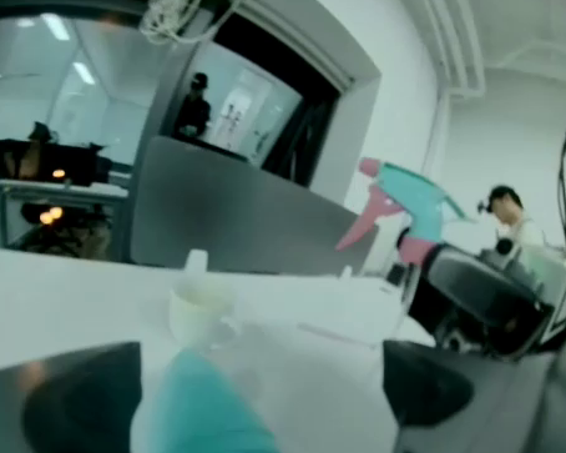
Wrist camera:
<question>How much distance separates the camera from the spot at (422, 204), in millimeters? Tell me briefly.</question>
<answer>Somewhere near 110 millimeters.</answer>
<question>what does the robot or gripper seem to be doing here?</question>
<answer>handling something teal at a white table</answer>
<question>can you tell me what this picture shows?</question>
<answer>a wide-angle gripper view of a white table in a lab-like room, with a white cup, teal objects, and people in the background.</answer>
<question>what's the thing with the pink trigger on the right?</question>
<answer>it's the teal and pink head of a spray bottle.</answer>
<question>Looking at this photo, what's the depth of the spot at (252, 321), in millimeters? Tell me briefly.</question>
<answer>Around 280 millimeters.</answer>
<question>please estimate depth for the spot at (357, 189)
Report lengths in millimeters. Answer in a sentence.</question>
<answer>I'd estimate 881 millimeters.</answer>
<question>How far into the scene is the spot at (303, 332), counting from the camera, in millimeters? Tell me briefly.</question>
<answer>About 293 millimeters.</answer>
